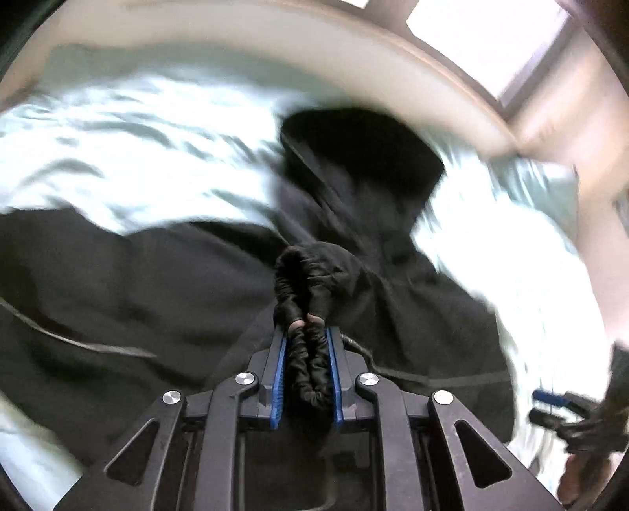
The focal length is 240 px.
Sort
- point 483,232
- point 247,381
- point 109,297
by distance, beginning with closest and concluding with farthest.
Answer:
1. point 247,381
2. point 109,297
3. point 483,232

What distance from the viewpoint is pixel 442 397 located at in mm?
60

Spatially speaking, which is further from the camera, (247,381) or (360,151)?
(360,151)

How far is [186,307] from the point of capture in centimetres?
14.7

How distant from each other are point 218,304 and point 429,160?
1.026ft

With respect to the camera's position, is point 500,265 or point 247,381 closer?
point 247,381

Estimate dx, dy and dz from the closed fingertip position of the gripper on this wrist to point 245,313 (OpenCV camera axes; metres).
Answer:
(-0.047, -0.001, 0.033)

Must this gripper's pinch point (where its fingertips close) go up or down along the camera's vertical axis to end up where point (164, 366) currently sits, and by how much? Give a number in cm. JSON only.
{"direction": "down", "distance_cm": 3.0}

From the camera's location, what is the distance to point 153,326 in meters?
0.130

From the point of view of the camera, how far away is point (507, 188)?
0.500 metres

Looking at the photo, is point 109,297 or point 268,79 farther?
point 268,79

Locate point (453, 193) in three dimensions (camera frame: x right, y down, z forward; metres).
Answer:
(0.272, -0.139, 0.393)

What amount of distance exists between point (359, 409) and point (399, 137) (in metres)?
0.321

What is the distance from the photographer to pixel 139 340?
0.401 ft

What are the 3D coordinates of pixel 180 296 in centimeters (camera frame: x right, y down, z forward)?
(-9.1, 2.1, 14.8)

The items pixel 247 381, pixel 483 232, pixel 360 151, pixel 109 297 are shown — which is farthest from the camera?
pixel 483 232

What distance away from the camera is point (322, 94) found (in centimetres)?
37.4

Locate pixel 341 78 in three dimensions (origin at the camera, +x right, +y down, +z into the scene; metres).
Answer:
(0.066, -0.421, 0.421)

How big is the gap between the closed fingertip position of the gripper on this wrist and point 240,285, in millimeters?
69

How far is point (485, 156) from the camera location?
52.7cm

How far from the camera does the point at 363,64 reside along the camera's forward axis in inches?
16.60

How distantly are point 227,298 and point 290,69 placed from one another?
0.471 m

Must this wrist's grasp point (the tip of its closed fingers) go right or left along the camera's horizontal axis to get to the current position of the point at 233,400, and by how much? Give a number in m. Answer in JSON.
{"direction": "left", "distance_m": 0.022}

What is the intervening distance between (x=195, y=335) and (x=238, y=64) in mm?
480

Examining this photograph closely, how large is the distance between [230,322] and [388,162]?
266 millimetres

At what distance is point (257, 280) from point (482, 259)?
0.369 metres

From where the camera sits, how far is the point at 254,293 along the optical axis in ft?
0.567
